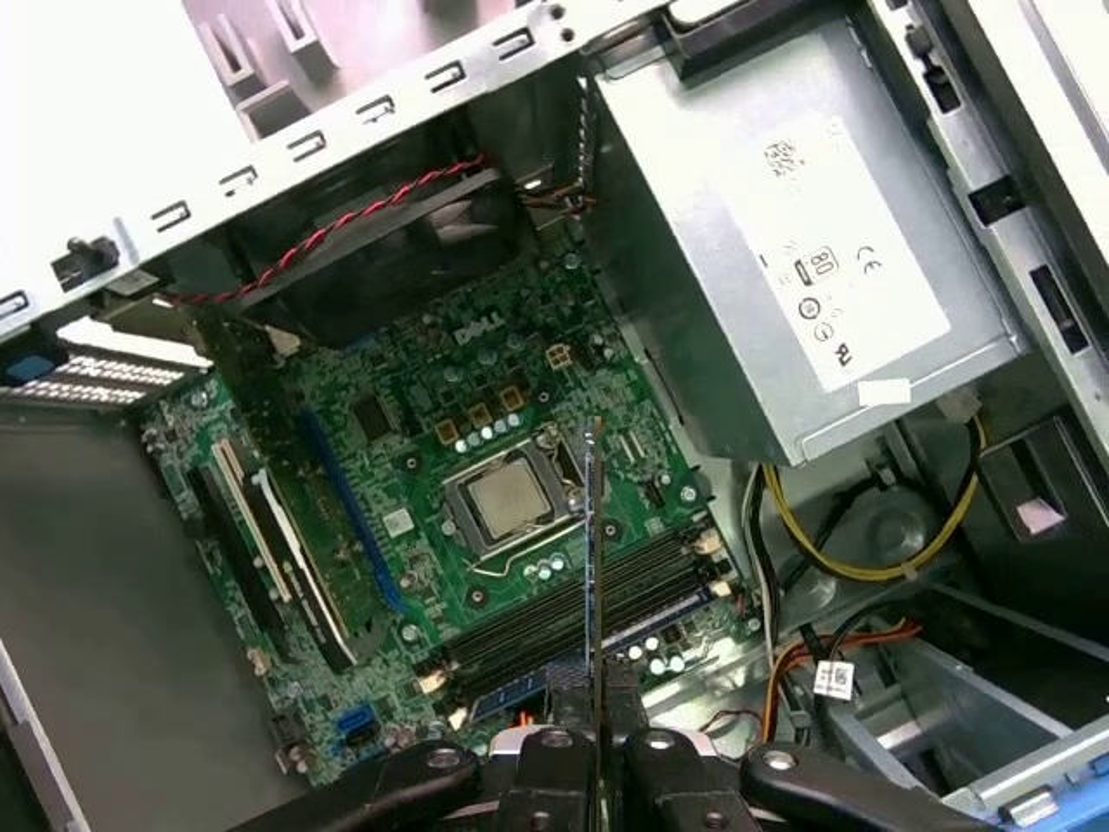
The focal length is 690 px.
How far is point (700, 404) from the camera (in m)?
0.289
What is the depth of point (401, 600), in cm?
34.6
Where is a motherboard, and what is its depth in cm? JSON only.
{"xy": [378, 494], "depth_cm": 34.9}
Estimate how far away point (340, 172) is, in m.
0.204
